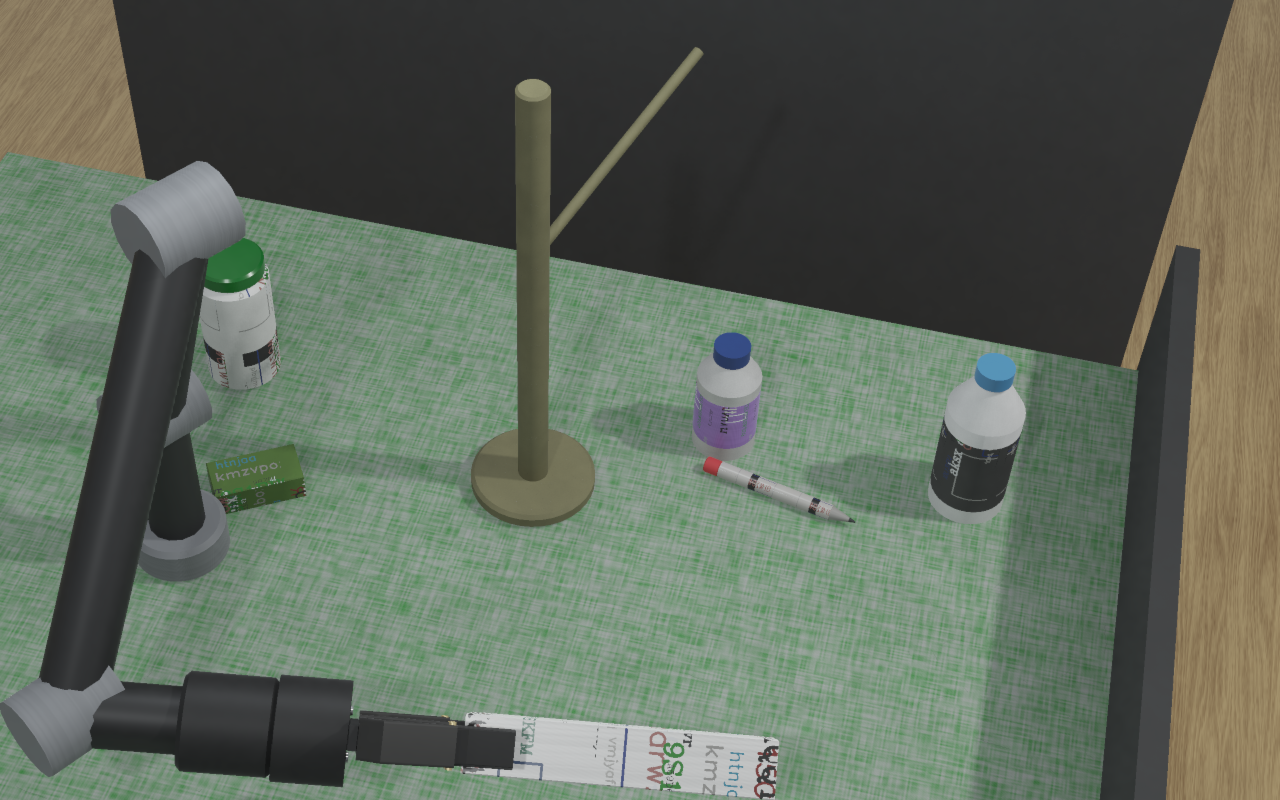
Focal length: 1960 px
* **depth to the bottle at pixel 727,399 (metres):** 1.58
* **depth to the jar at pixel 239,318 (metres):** 1.60
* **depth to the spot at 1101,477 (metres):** 1.64
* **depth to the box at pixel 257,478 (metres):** 1.57
